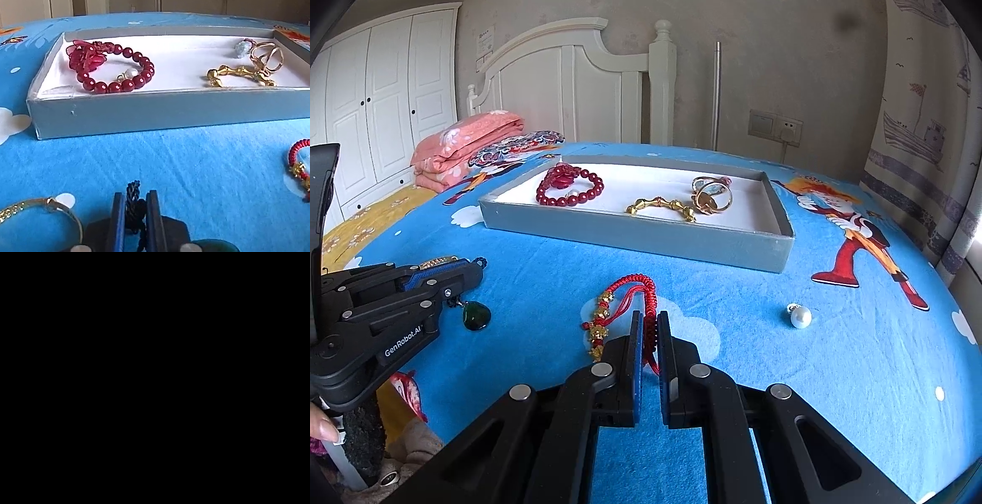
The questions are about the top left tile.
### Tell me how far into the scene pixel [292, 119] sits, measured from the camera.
It's 211 millimeters away.

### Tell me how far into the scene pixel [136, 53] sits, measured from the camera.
It's 278 millimeters away.

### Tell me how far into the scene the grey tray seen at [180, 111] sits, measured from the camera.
It's 185 millimeters away.

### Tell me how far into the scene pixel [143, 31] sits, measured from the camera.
It's 317 millimeters away.

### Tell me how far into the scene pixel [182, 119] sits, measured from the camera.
It's 190 millimeters away.

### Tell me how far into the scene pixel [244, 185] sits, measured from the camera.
It's 152 millimeters away.

